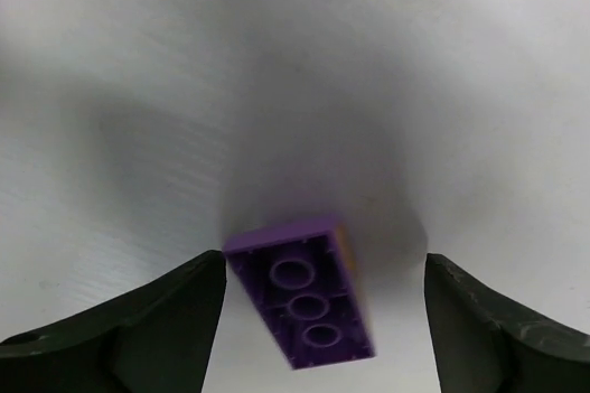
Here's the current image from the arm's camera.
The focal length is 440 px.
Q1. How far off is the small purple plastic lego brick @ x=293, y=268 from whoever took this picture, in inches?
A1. 5.5 in

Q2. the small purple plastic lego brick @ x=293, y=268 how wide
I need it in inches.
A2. 1.3 in

